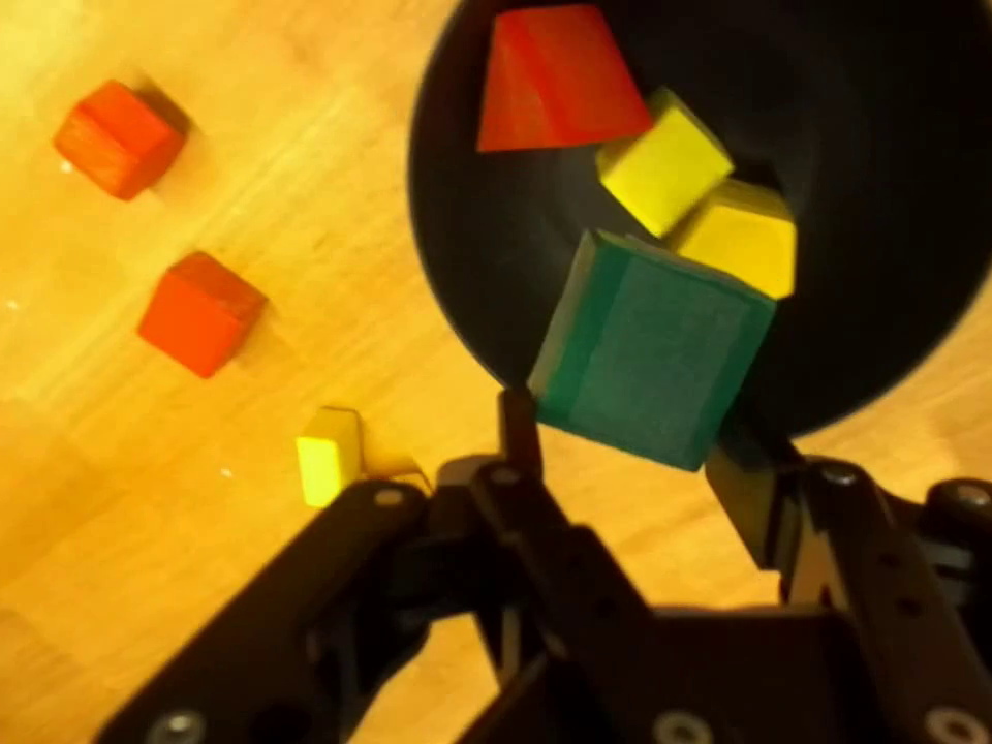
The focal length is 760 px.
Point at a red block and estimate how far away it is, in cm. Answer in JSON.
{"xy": [557, 89], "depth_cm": 22.9}
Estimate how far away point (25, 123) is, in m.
0.32
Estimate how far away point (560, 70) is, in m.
0.23
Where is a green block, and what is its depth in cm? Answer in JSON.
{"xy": [656, 352], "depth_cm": 15.0}
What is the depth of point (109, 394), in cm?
38.1
